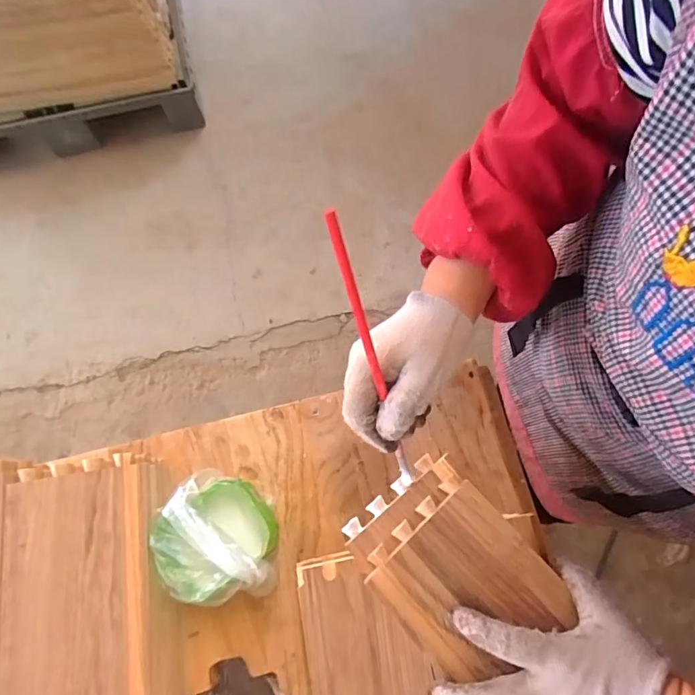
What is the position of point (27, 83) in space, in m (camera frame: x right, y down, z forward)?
(-0.975, -0.811, 1.510)

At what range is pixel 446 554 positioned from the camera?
373 millimetres

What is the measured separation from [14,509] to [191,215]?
1359 mm

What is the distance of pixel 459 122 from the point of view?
180.6 centimetres

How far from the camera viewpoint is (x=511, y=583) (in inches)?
14.54

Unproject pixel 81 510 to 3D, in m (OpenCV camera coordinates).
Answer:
(-0.227, 0.140, 0.422)

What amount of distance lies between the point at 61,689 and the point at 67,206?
63.79 inches

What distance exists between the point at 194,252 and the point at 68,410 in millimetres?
582

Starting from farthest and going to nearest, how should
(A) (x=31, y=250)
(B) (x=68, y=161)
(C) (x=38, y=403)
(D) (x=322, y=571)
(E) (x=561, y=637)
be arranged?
(B) (x=68, y=161) → (A) (x=31, y=250) → (C) (x=38, y=403) → (D) (x=322, y=571) → (E) (x=561, y=637)

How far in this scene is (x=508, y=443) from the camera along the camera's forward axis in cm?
53.1

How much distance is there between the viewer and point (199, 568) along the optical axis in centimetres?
41.3

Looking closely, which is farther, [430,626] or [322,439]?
[322,439]

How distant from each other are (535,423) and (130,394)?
1162mm

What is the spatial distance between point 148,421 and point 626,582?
1337 millimetres

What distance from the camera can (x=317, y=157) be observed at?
5.354 ft

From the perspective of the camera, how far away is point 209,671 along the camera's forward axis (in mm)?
466

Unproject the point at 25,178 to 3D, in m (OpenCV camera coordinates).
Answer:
(-1.128, -0.596, 1.736)

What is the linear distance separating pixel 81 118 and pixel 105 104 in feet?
0.333

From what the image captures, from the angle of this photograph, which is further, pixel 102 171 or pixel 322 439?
pixel 102 171

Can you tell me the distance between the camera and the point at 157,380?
4.656 feet

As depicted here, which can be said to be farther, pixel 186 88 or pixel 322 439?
pixel 186 88

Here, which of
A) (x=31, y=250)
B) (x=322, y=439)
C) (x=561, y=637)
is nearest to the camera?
(x=561, y=637)

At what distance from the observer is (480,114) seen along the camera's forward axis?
74.64 inches
